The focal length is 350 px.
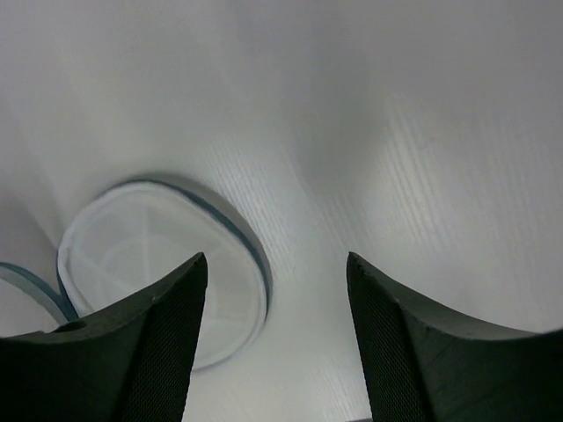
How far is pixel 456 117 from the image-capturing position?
20.0cm

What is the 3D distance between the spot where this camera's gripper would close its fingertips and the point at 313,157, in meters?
0.094

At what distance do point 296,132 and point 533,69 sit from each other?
137mm

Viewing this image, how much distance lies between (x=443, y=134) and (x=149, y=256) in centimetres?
22.3

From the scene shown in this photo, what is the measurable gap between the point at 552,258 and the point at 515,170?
0.066 metres

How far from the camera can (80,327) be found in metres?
0.072

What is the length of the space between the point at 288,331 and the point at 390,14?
0.737 ft

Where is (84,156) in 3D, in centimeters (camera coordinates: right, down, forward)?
(-14.2, -4.3, 24.6)

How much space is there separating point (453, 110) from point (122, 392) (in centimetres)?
21.1

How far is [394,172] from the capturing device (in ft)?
0.707

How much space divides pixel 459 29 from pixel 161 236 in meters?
0.234

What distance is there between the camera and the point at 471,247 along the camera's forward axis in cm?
22.3

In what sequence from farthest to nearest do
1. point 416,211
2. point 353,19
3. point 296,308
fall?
point 296,308 → point 416,211 → point 353,19

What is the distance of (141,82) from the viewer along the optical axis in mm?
223

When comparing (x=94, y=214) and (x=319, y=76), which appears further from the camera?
(x=94, y=214)

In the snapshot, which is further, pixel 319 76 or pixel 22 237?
pixel 22 237

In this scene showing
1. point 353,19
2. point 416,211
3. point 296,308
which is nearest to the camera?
point 353,19

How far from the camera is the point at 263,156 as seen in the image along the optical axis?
8.85 inches

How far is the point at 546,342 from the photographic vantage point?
1.59 inches

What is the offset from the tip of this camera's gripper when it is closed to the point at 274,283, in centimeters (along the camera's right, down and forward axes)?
(-0.2, 3.1, 10.5)

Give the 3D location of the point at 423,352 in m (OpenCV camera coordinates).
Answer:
(0.029, 0.028, 0.068)

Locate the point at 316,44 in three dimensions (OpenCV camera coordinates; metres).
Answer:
(0.022, -0.100, 0.200)

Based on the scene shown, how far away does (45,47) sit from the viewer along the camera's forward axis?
0.743ft

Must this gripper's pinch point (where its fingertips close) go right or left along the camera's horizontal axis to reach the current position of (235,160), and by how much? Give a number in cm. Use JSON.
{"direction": "left", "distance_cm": 2.8}

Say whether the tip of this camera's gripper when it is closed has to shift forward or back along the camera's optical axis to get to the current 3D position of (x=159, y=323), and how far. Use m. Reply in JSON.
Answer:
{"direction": "back", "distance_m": 0.061}

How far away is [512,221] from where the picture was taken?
8.43 inches

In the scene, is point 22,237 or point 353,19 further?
point 22,237
